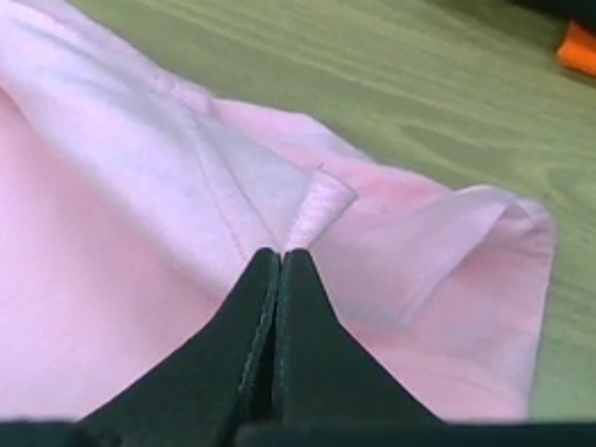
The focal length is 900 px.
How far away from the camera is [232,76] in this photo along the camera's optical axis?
0.35 metres

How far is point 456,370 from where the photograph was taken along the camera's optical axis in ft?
1.04

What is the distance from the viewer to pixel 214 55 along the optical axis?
0.35 meters

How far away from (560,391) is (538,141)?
9.3 centimetres

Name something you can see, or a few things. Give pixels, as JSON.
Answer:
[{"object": "pink t-shirt", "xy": [152, 148]}]

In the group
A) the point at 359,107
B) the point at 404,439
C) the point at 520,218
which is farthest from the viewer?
the point at 359,107

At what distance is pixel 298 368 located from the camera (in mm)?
95

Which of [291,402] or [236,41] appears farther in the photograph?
[236,41]

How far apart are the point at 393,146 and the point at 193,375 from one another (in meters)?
0.26

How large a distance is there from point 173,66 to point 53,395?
130 mm

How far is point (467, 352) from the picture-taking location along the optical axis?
318 mm

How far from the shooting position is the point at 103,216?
1.092 feet

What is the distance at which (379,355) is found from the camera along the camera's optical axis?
1.045 ft

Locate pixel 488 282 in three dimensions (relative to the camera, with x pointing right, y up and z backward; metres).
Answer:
(0.069, -0.021, -0.324)

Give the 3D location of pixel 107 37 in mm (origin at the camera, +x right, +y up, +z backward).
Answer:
(-75, 73, -350)

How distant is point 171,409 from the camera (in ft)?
0.28

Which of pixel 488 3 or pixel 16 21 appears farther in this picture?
pixel 488 3

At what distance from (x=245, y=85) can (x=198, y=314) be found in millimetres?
91
